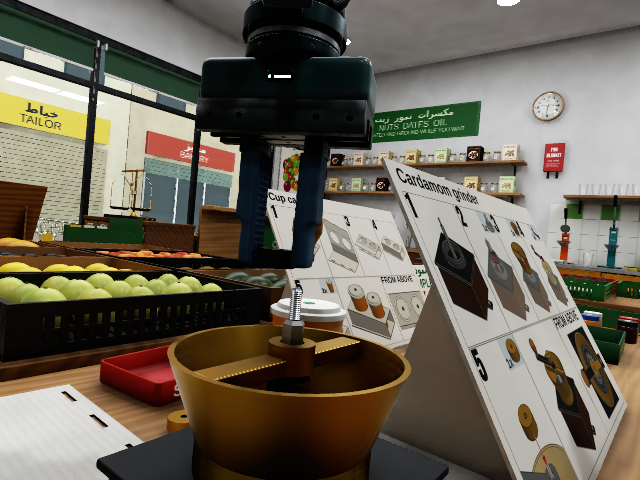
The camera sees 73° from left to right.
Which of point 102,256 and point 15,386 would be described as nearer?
point 15,386

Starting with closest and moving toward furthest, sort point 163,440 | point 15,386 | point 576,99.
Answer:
1. point 163,440
2. point 15,386
3. point 576,99

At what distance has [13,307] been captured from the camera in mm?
527

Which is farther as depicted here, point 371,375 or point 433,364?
point 433,364

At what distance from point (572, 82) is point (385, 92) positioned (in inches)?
85.74

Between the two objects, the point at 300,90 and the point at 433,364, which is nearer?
the point at 300,90

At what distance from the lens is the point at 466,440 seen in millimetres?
383

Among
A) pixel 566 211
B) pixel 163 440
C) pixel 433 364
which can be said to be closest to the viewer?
pixel 163 440

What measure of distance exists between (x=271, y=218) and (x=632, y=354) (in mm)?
829

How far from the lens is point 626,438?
19.11 inches

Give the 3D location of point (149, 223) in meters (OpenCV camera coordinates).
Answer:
(-0.964, -0.093, 2.451)

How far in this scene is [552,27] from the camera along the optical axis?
424.6cm

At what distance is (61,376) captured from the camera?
0.52m

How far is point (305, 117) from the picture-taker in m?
0.27

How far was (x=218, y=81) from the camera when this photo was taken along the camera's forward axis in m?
0.28

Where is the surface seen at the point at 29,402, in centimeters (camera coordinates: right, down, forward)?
(-29.3, 16.4, 43.8)

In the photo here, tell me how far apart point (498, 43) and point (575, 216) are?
6.608ft

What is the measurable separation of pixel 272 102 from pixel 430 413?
0.31 meters

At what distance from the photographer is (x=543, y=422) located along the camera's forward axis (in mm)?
351

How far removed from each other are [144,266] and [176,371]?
1013 millimetres

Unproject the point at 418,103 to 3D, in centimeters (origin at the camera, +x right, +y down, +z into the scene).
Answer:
(123.0, -170.4, 541.6)

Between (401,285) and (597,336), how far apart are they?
499 millimetres

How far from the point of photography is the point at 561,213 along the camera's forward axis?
14.421 feet
